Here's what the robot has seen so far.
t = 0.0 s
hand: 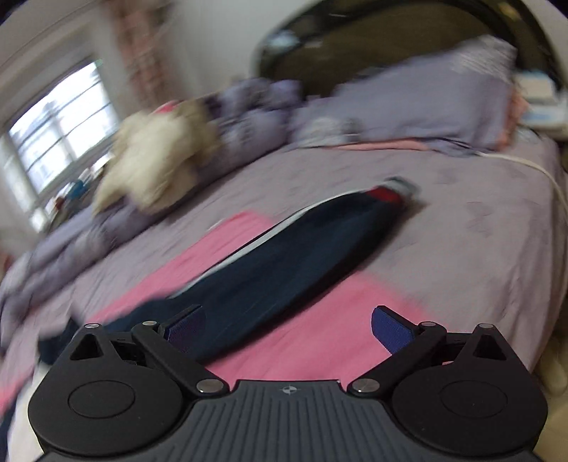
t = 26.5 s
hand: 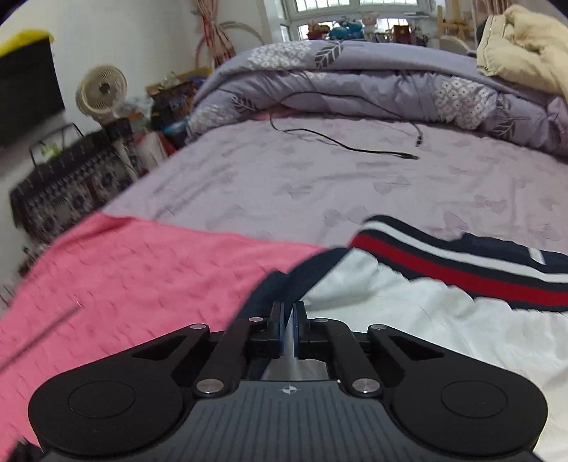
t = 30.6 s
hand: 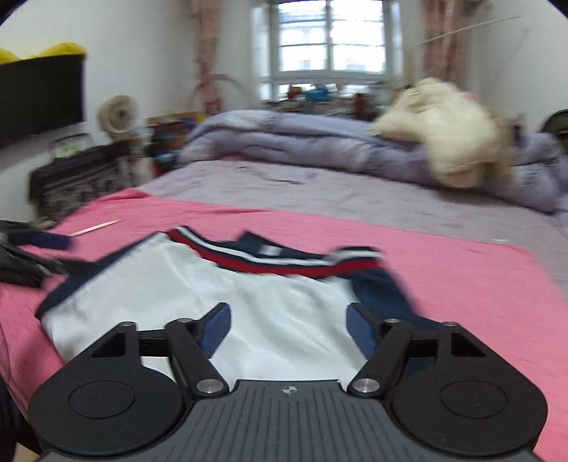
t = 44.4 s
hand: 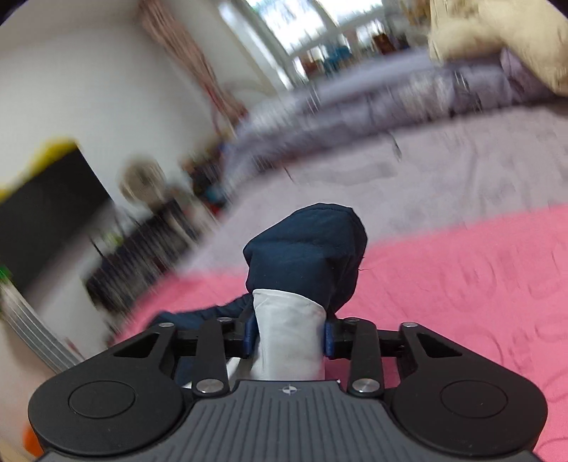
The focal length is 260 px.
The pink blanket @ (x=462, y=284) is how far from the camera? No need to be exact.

0.23 m.

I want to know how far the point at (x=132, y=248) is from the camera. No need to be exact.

1.31 m.

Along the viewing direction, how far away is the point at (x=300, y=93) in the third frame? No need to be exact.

2.72 m.

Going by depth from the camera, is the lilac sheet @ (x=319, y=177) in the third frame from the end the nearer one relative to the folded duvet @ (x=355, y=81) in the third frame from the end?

Yes.

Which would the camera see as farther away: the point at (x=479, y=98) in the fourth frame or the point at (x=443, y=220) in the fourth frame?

The point at (x=479, y=98) in the fourth frame.

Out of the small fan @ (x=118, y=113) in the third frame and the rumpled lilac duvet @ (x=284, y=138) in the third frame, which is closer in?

The rumpled lilac duvet.

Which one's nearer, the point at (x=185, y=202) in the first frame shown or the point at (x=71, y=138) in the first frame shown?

The point at (x=185, y=202) in the first frame shown.

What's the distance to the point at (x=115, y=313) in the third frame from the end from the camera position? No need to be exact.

0.23 m.

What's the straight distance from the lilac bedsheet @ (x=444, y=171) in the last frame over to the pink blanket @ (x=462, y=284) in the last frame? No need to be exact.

0.27 m.

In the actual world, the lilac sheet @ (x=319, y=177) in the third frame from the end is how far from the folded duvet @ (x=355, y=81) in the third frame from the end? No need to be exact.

0.33 m.

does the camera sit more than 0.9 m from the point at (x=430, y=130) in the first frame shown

No.

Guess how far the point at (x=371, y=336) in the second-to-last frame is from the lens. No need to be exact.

0.10 m.

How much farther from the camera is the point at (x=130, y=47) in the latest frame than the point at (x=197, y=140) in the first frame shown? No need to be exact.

0.81 m.

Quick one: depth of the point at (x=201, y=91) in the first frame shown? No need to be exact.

2.09 m.

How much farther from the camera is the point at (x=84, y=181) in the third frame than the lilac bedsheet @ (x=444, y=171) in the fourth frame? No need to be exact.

0.85 m.

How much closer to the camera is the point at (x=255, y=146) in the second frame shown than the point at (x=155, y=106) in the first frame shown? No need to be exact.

1.29 m.

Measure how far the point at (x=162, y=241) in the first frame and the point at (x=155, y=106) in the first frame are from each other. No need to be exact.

1.71 m.

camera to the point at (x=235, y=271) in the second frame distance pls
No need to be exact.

0.25 m.

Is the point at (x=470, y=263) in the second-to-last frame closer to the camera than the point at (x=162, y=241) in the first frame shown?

Yes.

